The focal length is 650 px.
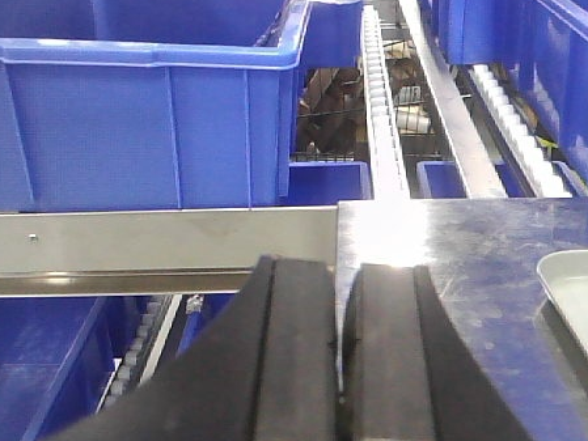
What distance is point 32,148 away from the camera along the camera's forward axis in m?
0.564

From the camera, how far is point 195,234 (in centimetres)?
60.1

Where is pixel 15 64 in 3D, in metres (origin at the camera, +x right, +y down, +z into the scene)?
(-0.220, -0.124, 0.517)

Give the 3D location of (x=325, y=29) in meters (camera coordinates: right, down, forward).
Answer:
(0.043, -0.262, 0.867)

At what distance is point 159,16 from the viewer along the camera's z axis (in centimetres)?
93.2

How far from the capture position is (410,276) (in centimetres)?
11.2

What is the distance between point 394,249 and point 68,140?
11.51 inches

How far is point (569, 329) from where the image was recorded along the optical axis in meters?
0.385

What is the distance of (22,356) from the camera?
1.243m

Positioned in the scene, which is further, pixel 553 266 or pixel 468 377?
pixel 553 266

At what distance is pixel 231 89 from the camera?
1.752ft

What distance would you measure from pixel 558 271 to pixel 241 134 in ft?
0.905

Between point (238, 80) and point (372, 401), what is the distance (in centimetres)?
47.1

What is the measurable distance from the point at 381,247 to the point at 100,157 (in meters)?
0.259

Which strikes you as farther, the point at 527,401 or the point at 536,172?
the point at 536,172

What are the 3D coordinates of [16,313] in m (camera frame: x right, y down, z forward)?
(-0.523, 0.173, 1.277)

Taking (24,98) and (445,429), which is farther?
(24,98)

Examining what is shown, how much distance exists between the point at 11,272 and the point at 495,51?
0.731 meters

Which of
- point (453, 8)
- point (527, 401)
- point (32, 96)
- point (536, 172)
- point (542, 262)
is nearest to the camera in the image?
point (527, 401)

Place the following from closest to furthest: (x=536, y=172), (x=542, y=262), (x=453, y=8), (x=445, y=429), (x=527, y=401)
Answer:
(x=445, y=429) → (x=527, y=401) → (x=542, y=262) → (x=536, y=172) → (x=453, y=8)

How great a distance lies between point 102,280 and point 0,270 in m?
0.092

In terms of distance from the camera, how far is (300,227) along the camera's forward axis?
591 millimetres

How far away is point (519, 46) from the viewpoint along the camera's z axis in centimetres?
83.7
